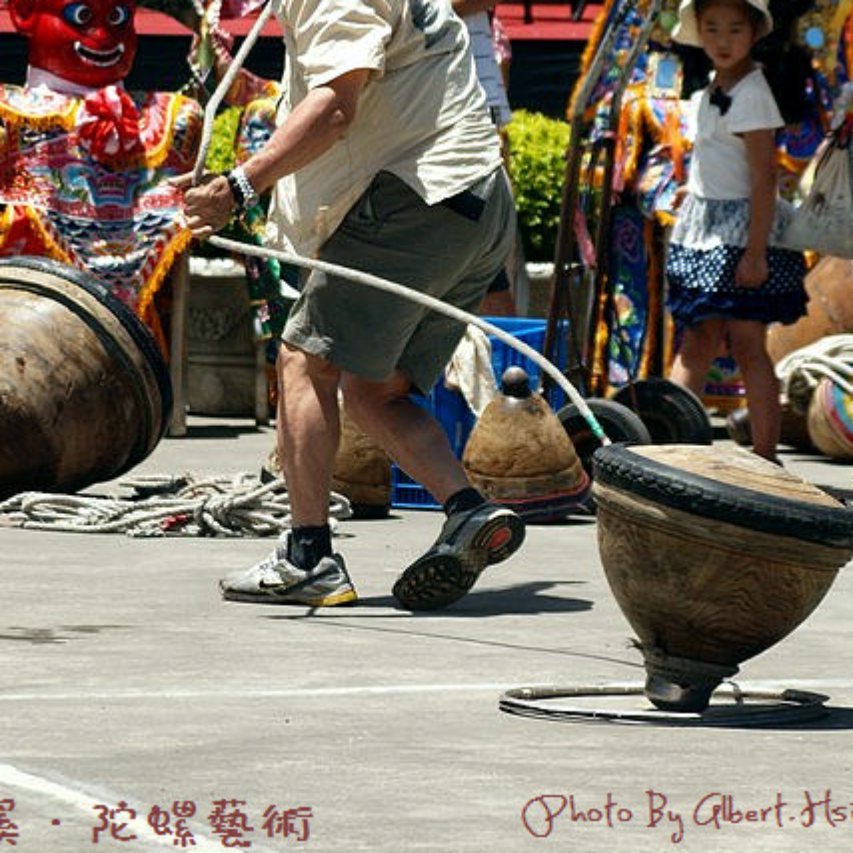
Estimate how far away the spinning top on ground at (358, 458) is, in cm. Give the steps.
Edges: (341, 410), (384, 517)
True size ~ 28.5 cm
Apparent size = sqrt((384 - 341)**2 + (517 - 410)**2) = 115 px
Focal length ~ 6070 px
Depth = focal length * true size / apparent size = 6070 * 28.5 / 115 = 1504.3 cm
